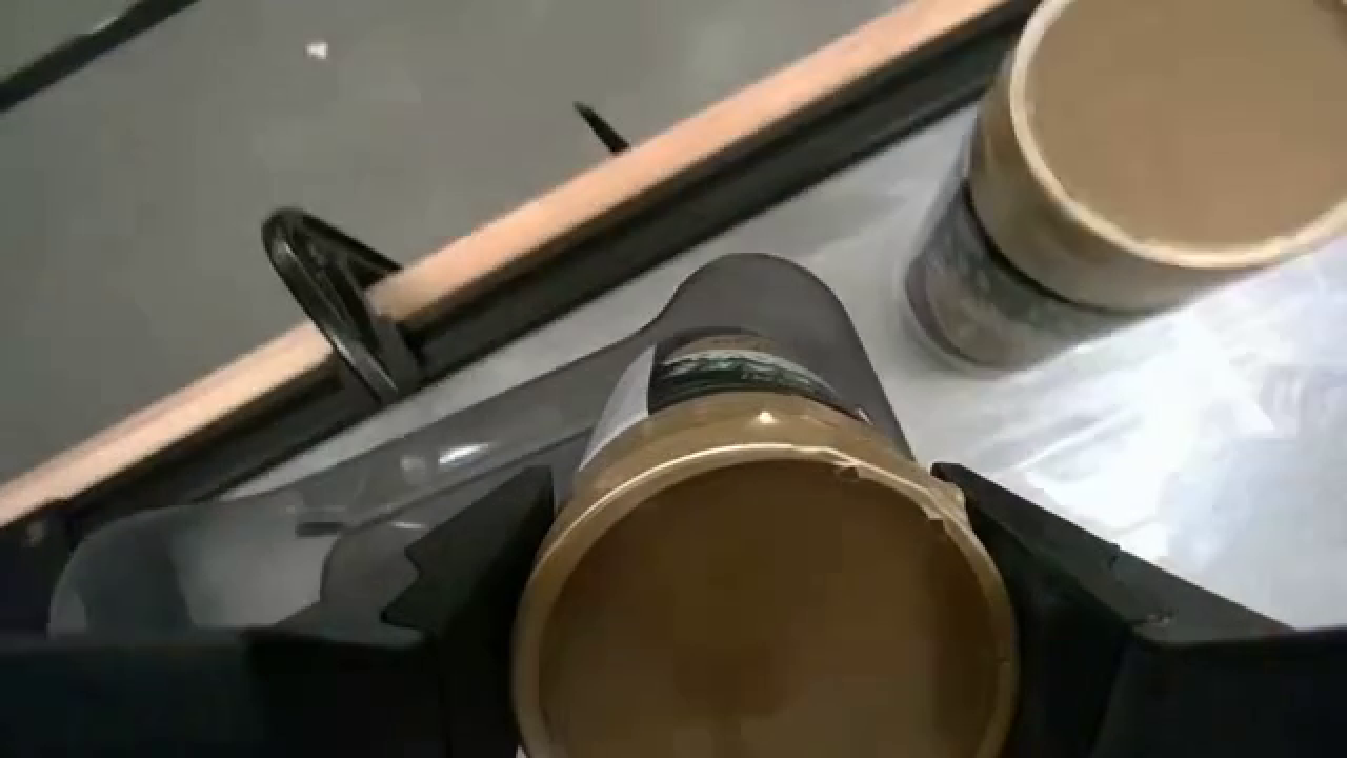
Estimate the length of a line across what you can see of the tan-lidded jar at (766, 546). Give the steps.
Real span: about 4.9 cm
Edges: (544, 546), (981, 546)
Apparent span = 981 - 544 = 437 px
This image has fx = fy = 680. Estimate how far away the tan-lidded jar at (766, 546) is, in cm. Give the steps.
Depth = focal length * real span / apparent span = 680 * 4.9 / 437 = 7.6 cm
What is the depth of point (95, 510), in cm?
24.1
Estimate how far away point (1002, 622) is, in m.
0.08
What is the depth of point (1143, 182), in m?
0.11
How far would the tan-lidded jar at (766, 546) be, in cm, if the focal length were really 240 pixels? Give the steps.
Depth = focal length * real span / apparent span = 240 * 4.9 / 437 = 2.7 cm
